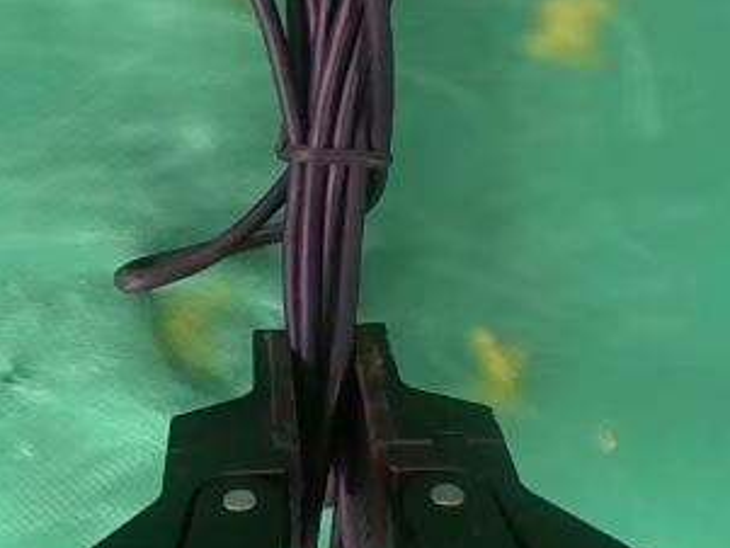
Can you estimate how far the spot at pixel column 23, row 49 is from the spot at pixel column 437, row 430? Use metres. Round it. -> 0.08 m.
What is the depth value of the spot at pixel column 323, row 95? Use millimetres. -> 137 mm.
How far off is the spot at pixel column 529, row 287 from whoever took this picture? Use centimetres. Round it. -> 19 cm.
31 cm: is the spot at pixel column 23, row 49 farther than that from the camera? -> No.
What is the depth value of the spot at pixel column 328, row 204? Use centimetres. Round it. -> 14 cm.
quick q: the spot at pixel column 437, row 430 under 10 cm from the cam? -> No.
